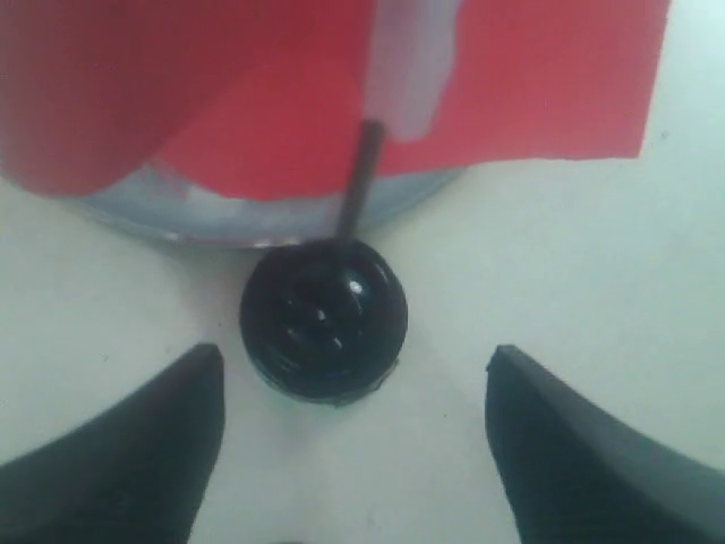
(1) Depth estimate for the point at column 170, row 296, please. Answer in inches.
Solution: 8.9 in.
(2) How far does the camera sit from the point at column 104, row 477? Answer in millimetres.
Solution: 65 mm.
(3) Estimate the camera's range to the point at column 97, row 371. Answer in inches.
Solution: 8.3 in.
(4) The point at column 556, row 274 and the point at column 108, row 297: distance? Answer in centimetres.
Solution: 18.9 cm.
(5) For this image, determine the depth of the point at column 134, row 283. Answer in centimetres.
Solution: 22.6 cm.
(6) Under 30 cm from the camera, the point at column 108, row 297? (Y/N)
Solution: Y.
